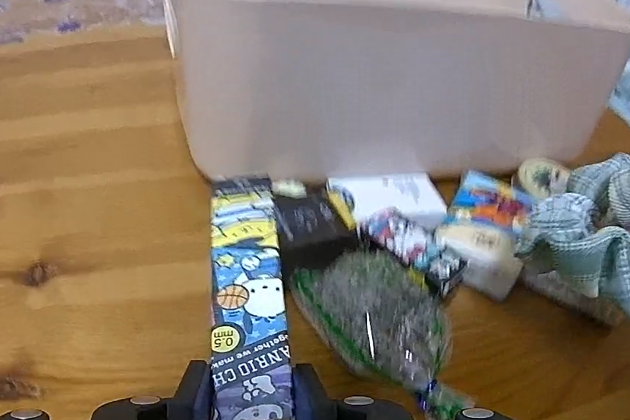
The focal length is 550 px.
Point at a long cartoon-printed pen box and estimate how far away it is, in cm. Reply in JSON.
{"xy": [251, 348], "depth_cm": 14.8}
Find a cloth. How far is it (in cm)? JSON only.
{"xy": [617, 193], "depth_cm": 17.2}
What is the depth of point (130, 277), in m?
0.257
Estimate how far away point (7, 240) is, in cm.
27.1
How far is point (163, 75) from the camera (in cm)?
40.0
